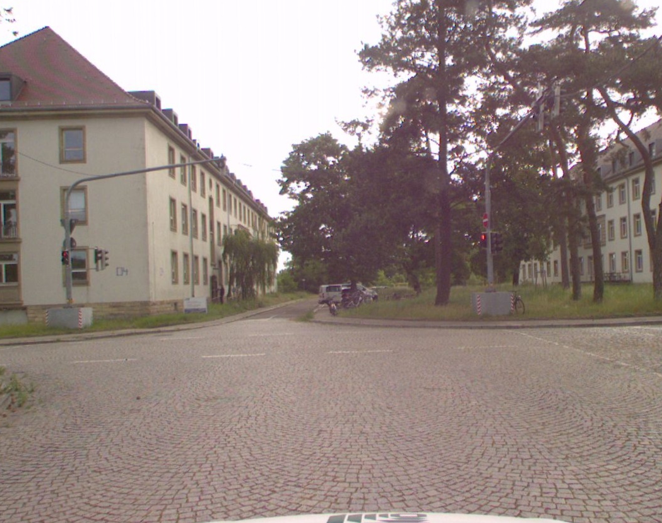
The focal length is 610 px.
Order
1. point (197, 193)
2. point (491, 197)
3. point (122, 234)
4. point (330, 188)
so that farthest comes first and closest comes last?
1. point (197, 193)
2. point (330, 188)
3. point (122, 234)
4. point (491, 197)

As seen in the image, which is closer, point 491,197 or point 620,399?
point 620,399

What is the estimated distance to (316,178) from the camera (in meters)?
45.7

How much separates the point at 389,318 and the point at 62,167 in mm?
21698

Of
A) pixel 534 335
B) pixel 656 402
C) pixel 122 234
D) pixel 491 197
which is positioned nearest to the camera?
pixel 656 402

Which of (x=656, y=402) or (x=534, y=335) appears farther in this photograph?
(x=534, y=335)

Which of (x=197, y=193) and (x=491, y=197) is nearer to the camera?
(x=491, y=197)

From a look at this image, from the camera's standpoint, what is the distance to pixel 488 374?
9.99m

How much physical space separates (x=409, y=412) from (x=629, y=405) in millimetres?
2643

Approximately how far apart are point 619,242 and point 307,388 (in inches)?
2426

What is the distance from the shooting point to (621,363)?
1066 cm

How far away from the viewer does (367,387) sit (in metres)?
9.19

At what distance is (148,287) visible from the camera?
35.8 meters

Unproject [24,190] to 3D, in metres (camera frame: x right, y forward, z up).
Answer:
(-17.35, 36.21, 3.93)

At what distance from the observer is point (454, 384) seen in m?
9.05

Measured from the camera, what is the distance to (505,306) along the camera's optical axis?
23759 mm

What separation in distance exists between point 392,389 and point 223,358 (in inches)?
236

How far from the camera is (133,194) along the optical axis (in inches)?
1419

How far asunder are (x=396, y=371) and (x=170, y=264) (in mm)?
31756

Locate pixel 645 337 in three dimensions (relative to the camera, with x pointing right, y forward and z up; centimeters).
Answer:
(790, 1476, -188)

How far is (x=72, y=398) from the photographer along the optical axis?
9339 mm

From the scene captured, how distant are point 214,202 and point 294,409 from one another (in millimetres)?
48179

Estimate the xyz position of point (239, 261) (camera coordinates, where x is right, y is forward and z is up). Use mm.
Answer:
(-7940, 54765, -65)
